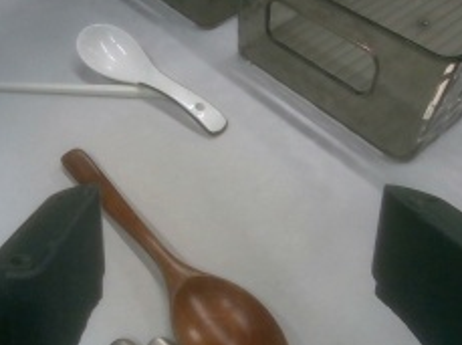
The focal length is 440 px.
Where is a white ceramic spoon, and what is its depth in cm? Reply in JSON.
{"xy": [111, 53], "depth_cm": 31.7}
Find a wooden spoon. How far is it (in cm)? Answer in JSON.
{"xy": [226, 331], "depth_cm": 18.2}
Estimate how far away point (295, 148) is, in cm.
27.3
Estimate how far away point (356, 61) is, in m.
0.298
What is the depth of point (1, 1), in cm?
39.8
